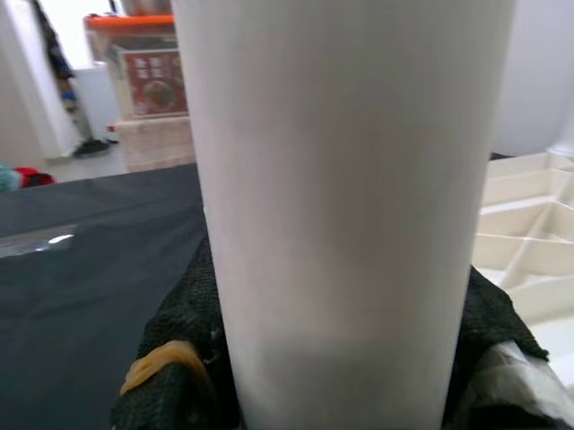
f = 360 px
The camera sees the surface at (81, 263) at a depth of thirty-two centimetres.
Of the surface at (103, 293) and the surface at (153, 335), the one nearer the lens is the surface at (153, 335).
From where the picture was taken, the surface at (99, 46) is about ninety-four centimetres away.
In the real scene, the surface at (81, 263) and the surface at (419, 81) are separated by thirty-four centimetres, point to point.
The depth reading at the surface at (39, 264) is thirty-two centimetres.
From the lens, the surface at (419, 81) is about five centimetres away.
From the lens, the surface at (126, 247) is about thirty-four centimetres away.
